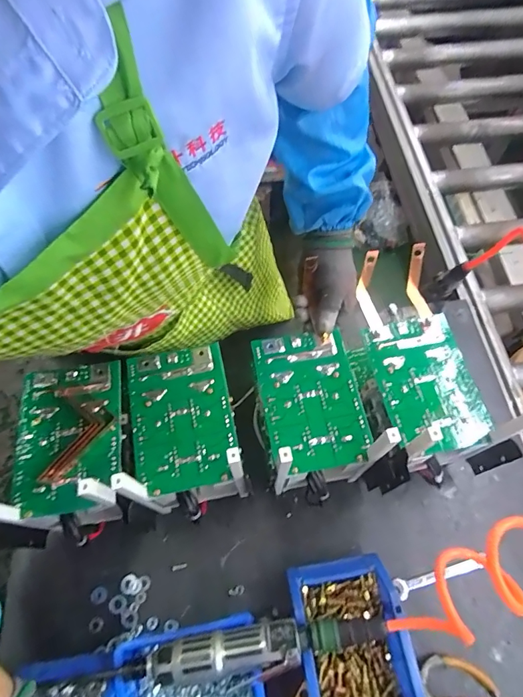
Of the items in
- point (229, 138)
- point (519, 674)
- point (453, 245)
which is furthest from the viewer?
point (453, 245)

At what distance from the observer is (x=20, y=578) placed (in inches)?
19.70

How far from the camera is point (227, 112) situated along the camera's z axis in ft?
0.751

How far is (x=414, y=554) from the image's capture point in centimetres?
51.9

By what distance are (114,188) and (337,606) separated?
1.570 ft

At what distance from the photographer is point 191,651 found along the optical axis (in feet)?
1.316

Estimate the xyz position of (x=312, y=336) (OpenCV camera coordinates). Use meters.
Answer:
(0.063, -0.014, 0.513)

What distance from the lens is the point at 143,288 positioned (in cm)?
28.9

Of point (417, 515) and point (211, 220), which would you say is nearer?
point (211, 220)

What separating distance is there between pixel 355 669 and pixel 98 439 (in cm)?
36.9

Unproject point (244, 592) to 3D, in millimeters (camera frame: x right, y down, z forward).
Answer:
(-21, 295, 500)

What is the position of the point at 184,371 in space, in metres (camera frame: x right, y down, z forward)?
(-0.092, 0.028, 0.495)

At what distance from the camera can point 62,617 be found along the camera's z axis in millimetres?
483

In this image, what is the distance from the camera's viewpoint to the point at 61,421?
1.514 feet

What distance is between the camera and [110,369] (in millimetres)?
492

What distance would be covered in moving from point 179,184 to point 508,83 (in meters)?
1.519

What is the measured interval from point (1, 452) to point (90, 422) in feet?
3.578

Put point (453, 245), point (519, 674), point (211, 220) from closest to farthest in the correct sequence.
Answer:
point (211, 220) < point (519, 674) < point (453, 245)

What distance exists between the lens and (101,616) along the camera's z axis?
489mm

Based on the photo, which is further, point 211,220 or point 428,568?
point 428,568

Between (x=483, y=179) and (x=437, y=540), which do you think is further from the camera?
(x=483, y=179)

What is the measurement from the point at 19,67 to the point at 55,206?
2.57 inches

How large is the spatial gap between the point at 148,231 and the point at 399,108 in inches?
34.90
